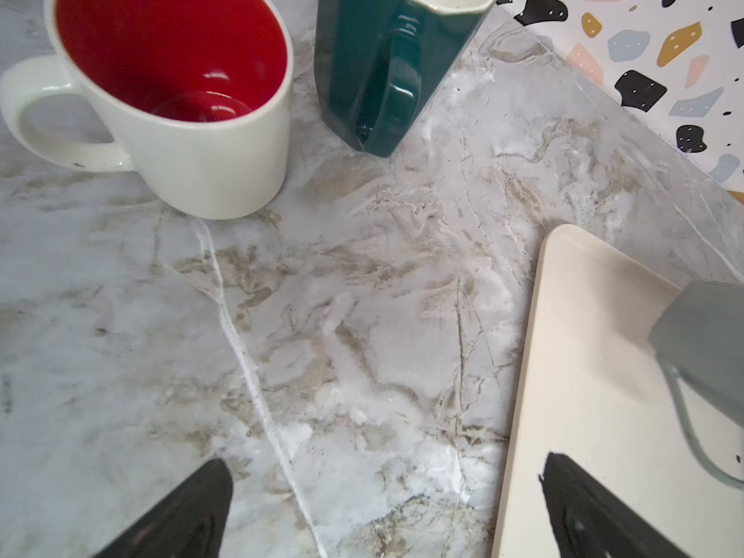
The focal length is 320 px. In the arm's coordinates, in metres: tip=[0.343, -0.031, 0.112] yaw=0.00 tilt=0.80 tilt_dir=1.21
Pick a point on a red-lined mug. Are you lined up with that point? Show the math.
Red-lined mug: pixel (197, 146)
Spot straight below the gripper: (331, 431)
Gap right in the picture ≈ -0.072 m
Gap up in the picture ≈ 0.111 m
Picture right, in the arm's axes = (cos(yaw), sin(yaw)) = (cos(0.00), sin(0.00)) = (1.000, 0.000)
Picture up, in the arm's axes = (-sin(yaw), cos(yaw)) = (0.000, 1.000)
Move = gap right · picture right + gap up · picture up = -0.072 · (1.000, 0.000) + 0.111 · (0.000, 1.000) = (-0.072, 0.111) m
New position = tip + move = (0.343, -0.031) + (-0.072, 0.111) = (0.271, 0.080) m
Distance to move = √((-0.072)² + 0.111²) = 0.132 m
Lined up (within 0.02 m)? 0.132 ≥ 0.02, so no
